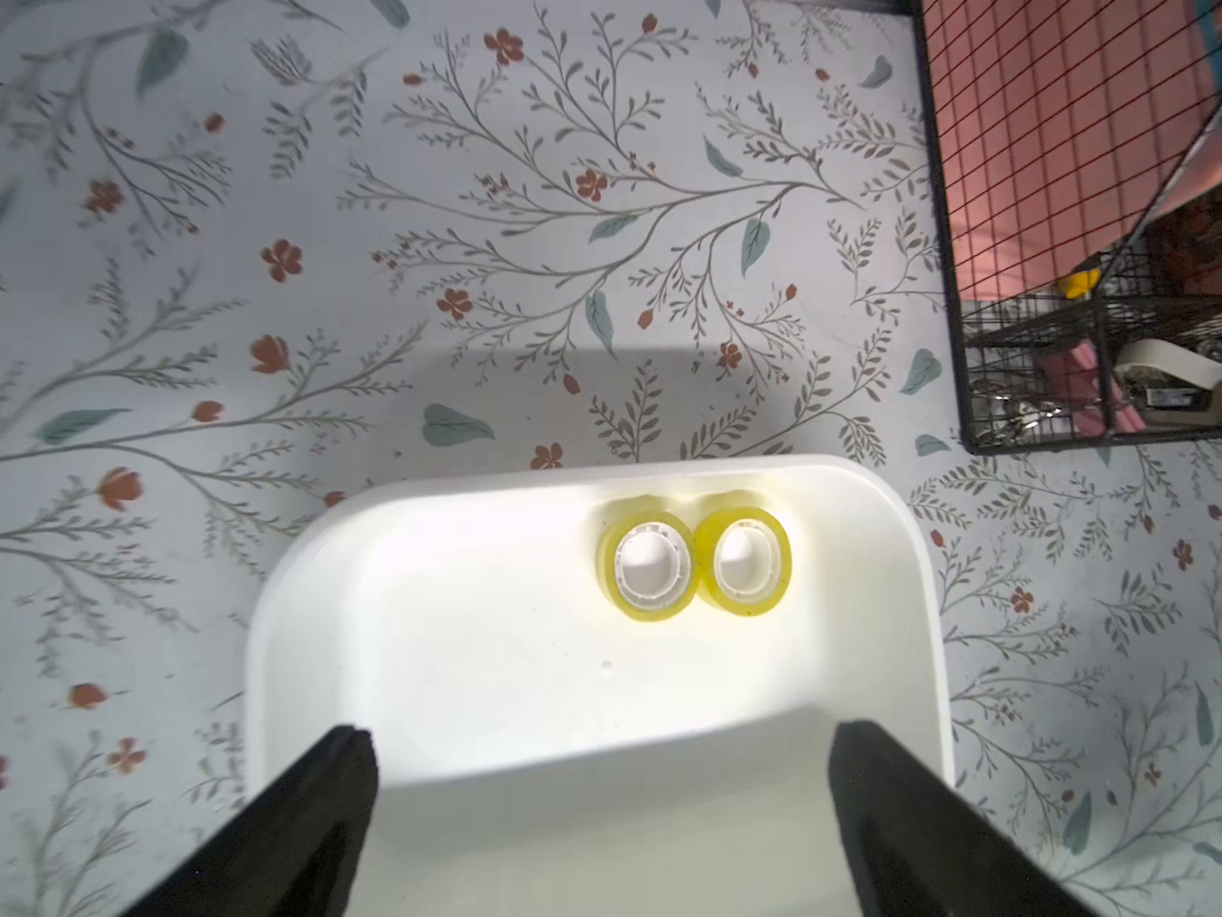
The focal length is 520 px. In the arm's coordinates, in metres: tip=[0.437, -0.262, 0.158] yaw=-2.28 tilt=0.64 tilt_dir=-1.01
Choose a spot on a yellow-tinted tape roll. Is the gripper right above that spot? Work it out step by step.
Yellow-tinted tape roll: at (732, 600)
Where the gripper would land: (529, 622)
Error right in the picture ~ 0.091 m
Error up in the picture ~ 0.008 m
Picture right, in the arm's axes = (cos(yaw), sin(yaw)) = (cos(-2.28), sin(-2.28)) = (-0.651, -0.759)
Picture up, in the arm's axes = (-sin(yaw), cos(yaw)) = (0.759, -0.651)
Move = error right * picture right + error up * picture up = 0.091 * (-0.651, -0.759) + 0.008 * (0.759, -0.651) = (-0.053, -0.074) m
Goal = tip + move = (0.437, -0.262) + (-0.053, -0.074) = (0.384, -0.336) m
Length of the move = sqrt((-0.053)**2 + (-0.074)**2) = 0.091 m
Lined up (within 0.02 m)? 0.091 >= 0.02, so no
